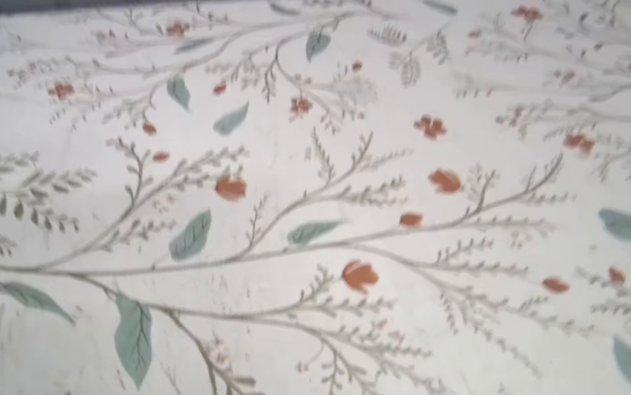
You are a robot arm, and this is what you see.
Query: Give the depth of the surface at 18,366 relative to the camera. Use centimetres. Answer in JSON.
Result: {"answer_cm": 14.9}
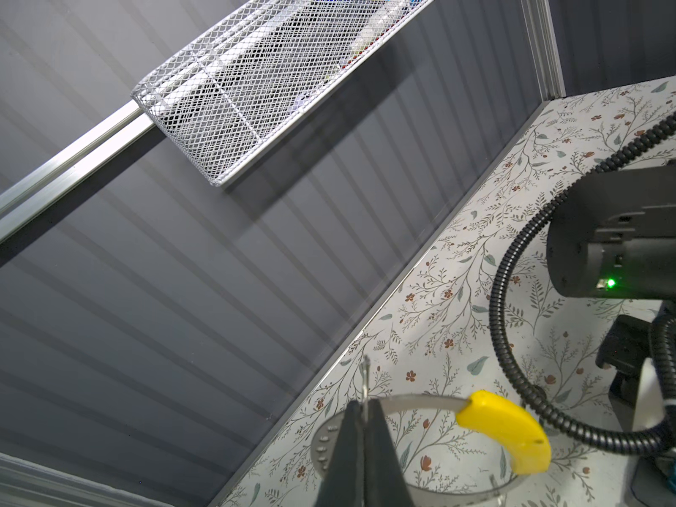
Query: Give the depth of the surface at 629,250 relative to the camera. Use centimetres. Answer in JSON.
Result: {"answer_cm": 14.3}
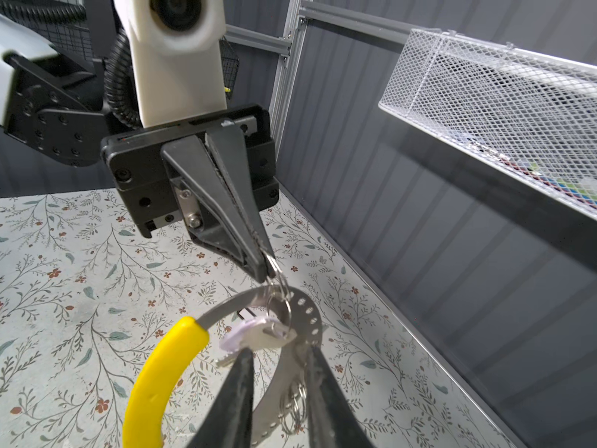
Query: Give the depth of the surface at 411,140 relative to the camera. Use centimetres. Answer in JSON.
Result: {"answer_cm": 52.6}
